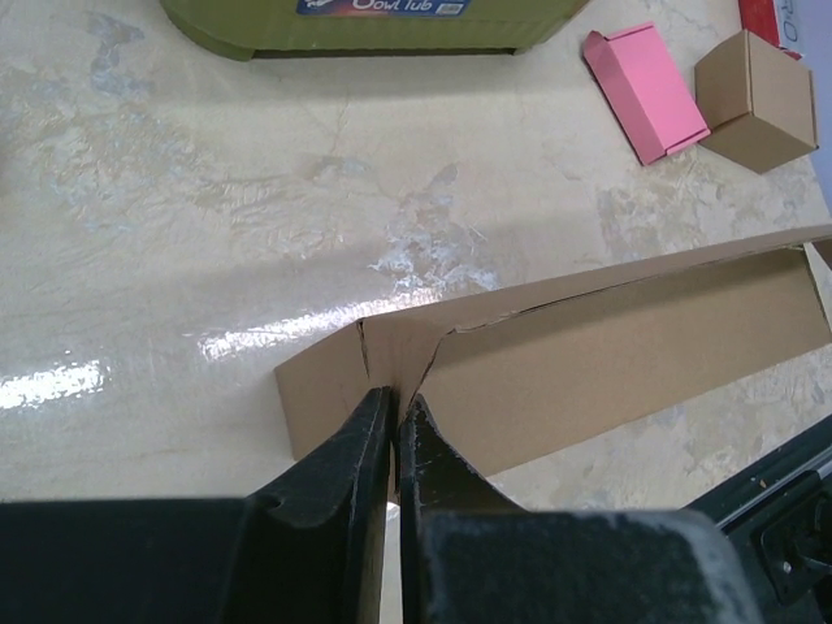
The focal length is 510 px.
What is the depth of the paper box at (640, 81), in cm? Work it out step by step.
Physical size ≈ 12.7 cm
Edges: (615, 34), (678, 150)
Size in the image = √((678 - 615)² + (150 - 34)²) = 132 px
Distance = focal length × physical size / size in the image = 510 × 12.7 / 132 = 49.1 cm
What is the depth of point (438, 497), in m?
0.075
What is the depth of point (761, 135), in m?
0.524
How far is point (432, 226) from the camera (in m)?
0.392
